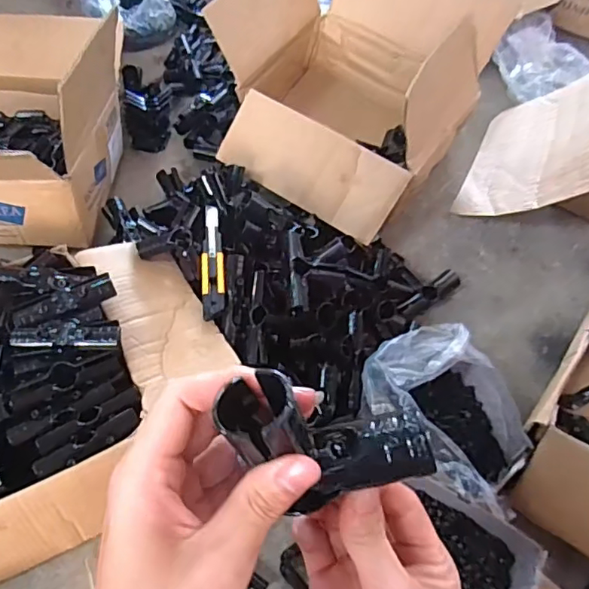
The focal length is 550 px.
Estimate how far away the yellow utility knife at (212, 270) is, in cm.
79.9
